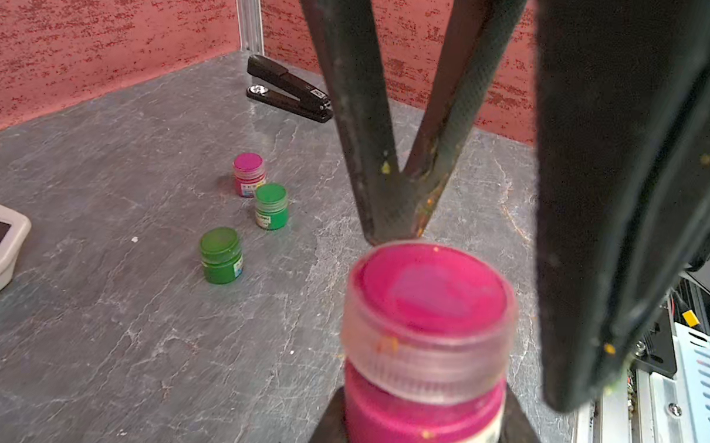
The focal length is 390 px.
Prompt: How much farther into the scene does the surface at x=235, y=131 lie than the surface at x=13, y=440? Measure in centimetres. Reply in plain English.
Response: 28.9 cm more distance.

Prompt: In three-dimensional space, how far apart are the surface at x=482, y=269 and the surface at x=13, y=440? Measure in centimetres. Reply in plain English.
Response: Somewhere around 34.3 cm.

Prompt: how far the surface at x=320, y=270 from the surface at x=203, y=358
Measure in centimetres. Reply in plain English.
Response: Looks like 11.9 cm.

